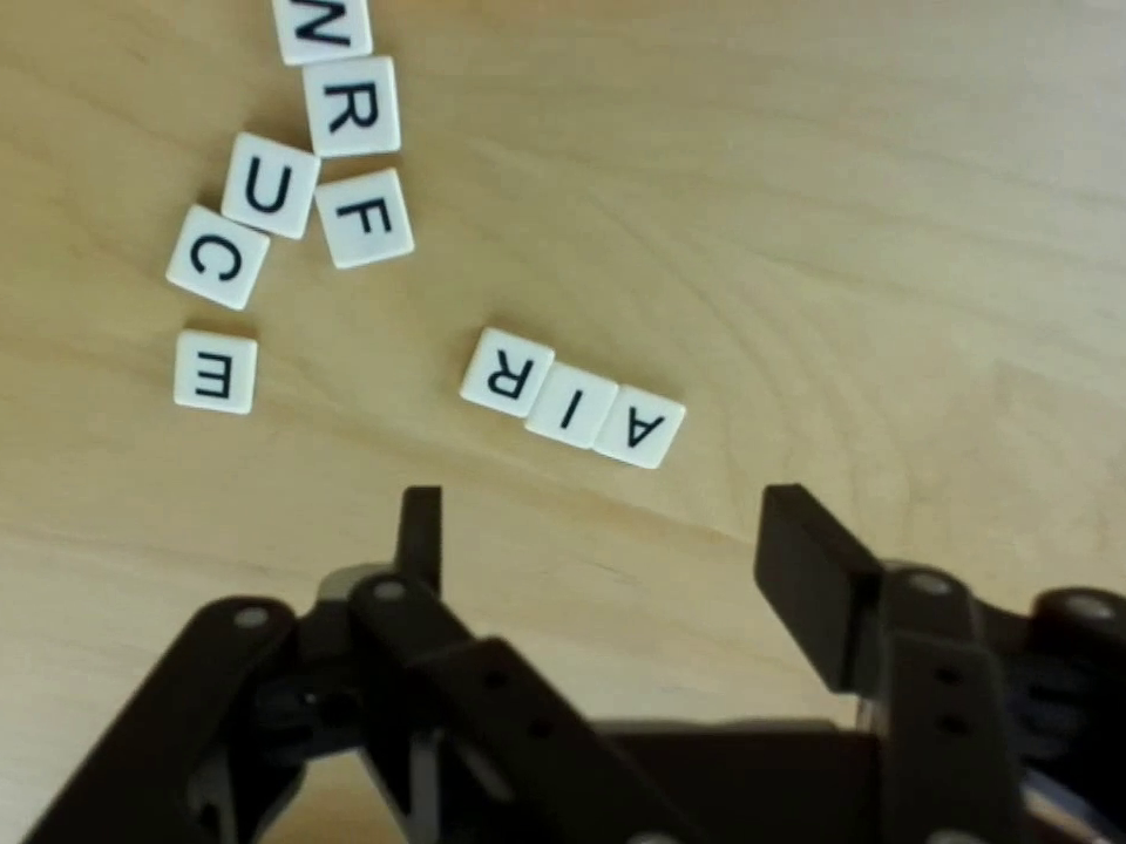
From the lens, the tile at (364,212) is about 7.6 inches away.
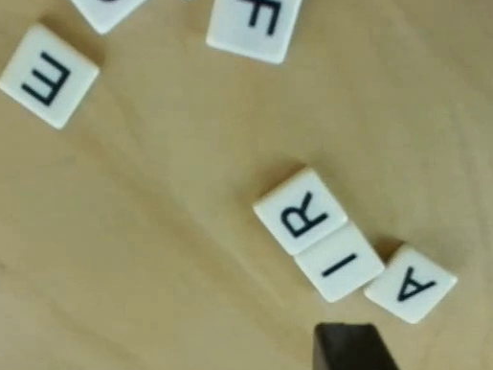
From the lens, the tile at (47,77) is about 6.7 inches away.
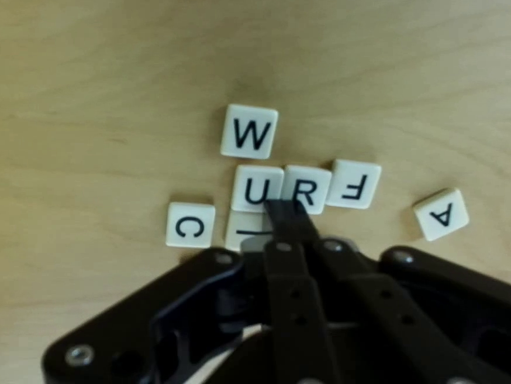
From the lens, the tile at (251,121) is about 6.0 inches away.
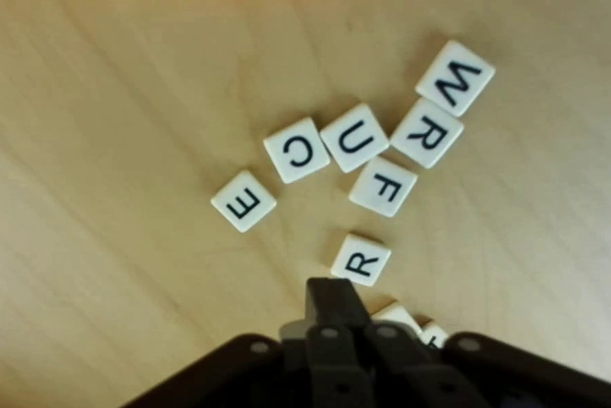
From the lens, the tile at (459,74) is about 6.5 inches away.
